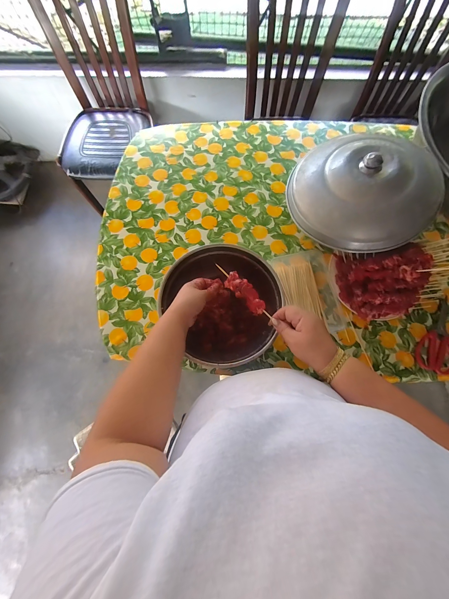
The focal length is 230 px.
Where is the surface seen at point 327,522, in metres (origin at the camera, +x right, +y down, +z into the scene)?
(0.066, 0.144, 0.150)

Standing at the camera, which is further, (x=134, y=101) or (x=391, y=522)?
(x=134, y=101)

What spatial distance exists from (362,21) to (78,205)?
1.774m

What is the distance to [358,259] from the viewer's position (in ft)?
2.087

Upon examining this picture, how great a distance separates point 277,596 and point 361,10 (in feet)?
6.152

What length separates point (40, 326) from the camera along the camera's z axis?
51.70 inches

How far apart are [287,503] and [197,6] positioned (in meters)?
1.724

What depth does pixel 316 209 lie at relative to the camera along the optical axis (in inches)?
23.00

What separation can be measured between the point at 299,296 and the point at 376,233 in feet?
0.773

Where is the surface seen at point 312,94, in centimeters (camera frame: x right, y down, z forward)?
(43.9, -101.9, 115.4)

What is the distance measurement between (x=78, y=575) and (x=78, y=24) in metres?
1.648

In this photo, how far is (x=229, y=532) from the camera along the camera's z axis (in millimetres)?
150

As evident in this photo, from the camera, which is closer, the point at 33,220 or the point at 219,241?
the point at 219,241

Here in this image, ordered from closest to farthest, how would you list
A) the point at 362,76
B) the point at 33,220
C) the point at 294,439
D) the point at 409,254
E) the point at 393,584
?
the point at 393,584 < the point at 294,439 < the point at 409,254 < the point at 362,76 < the point at 33,220

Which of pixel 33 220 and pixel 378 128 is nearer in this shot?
pixel 378 128

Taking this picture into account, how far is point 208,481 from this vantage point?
0.569 ft

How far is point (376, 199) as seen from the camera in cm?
53.4

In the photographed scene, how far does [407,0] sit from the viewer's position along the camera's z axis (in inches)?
34.97

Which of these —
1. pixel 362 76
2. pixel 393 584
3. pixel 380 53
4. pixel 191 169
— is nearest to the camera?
pixel 393 584

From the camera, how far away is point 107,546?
0.167 metres

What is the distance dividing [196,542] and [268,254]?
0.643 m

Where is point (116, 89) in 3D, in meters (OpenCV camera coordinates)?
(-0.540, -1.052, 1.162)

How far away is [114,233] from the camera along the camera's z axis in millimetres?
708
